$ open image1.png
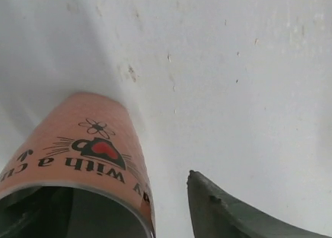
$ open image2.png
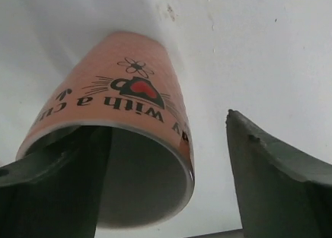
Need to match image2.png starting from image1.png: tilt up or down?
Down.

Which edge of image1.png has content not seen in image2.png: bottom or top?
Top.

